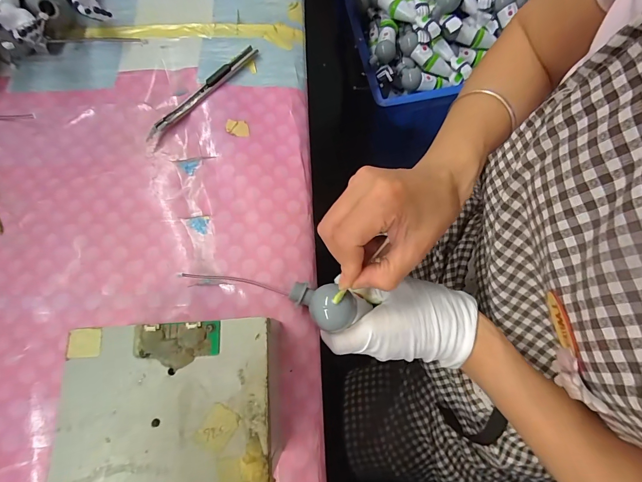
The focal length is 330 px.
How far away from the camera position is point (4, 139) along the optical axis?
304 mm

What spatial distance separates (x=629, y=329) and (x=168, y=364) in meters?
0.24

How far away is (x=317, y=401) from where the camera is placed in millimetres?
245

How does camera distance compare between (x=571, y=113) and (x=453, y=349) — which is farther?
(x=453, y=349)

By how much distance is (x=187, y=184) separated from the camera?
0.948 feet

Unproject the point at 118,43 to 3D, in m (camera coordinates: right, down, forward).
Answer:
(-0.207, -0.201, 0.333)

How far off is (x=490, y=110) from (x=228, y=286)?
0.27 metres

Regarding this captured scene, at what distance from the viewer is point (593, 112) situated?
17.0 cm

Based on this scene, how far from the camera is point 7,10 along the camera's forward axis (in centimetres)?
29.1

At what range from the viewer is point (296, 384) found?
0.25 meters

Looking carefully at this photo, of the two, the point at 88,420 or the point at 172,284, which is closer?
the point at 88,420

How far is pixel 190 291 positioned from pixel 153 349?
71mm

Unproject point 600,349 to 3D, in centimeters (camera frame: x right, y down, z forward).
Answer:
(13.7, 5.3, 16.0)

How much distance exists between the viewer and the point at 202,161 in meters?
0.29

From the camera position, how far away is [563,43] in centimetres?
27.4

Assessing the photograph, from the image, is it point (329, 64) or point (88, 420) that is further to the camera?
point (329, 64)

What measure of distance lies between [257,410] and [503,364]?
0.18 metres

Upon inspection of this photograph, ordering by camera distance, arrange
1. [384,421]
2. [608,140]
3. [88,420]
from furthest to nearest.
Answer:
[384,421] > [88,420] > [608,140]

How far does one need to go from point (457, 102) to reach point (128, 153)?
11.99 inches

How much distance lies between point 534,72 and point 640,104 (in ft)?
0.53

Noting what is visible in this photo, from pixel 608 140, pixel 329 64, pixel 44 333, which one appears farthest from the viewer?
pixel 329 64

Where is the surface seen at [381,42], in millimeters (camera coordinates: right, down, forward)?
(107, -353, 580)

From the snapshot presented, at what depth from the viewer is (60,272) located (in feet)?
0.88
